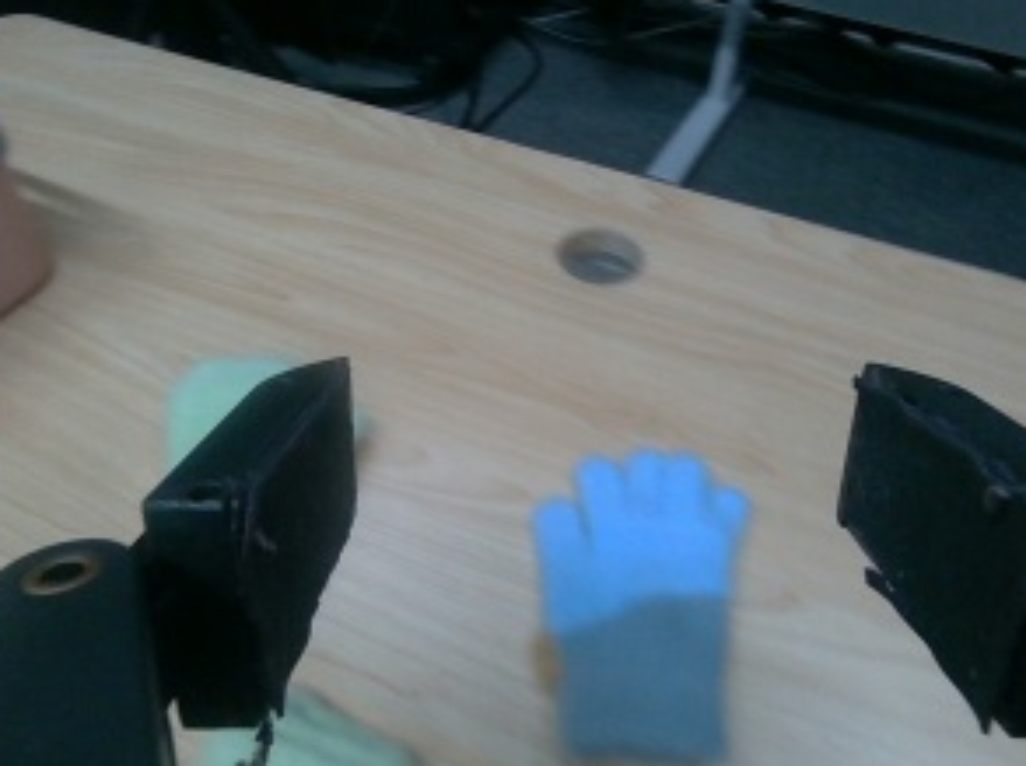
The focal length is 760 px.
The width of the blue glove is 0.069 metres.
